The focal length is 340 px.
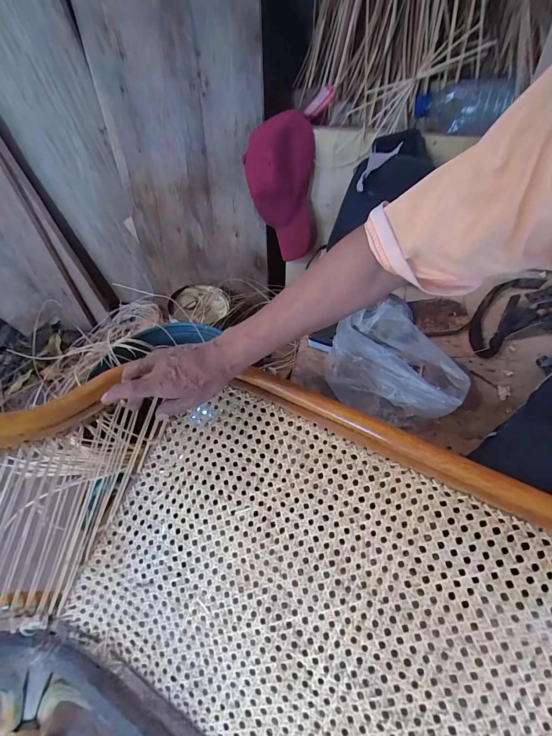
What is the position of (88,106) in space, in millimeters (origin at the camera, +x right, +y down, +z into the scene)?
(-432, -602, 784)

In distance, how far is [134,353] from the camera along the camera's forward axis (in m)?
0.63

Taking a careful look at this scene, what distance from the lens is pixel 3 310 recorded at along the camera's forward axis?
4.010ft

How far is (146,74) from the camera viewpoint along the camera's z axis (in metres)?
0.70

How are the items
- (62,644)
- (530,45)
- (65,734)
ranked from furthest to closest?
1. (65,734)
2. (530,45)
3. (62,644)

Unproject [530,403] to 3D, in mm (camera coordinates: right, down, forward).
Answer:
(331, 46, 442)

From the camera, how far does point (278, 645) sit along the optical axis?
1.227ft

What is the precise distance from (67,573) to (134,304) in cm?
95.6

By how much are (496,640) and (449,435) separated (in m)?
0.23

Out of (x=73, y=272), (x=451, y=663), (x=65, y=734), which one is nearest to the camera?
(x=451, y=663)

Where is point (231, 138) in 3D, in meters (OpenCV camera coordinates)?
(-0.098, -0.508, 0.752)

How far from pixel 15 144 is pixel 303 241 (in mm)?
822

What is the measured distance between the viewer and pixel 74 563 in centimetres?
43.1

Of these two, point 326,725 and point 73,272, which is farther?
point 73,272

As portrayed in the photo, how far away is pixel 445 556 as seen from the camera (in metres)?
0.36

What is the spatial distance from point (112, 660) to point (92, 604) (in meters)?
0.07

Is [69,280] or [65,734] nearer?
[65,734]

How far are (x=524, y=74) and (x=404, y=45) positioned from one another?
208 millimetres

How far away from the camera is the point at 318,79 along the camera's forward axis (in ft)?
2.44

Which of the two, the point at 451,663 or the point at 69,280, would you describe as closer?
the point at 451,663

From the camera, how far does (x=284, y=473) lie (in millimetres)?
422

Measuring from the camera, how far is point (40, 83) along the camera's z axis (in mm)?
768

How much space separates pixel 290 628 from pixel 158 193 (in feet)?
3.08
